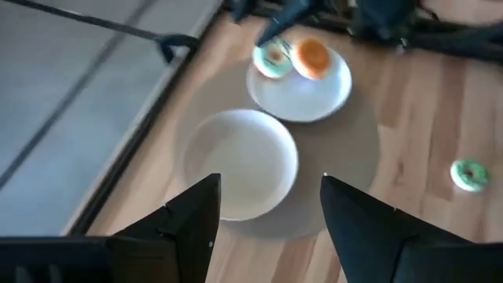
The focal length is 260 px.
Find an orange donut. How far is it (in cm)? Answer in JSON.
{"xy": [313, 56], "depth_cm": 48.6}
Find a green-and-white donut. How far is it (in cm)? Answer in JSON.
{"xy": [273, 58], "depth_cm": 51.0}
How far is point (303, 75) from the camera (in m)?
0.479
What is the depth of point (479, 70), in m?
0.495
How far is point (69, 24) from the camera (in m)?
2.052
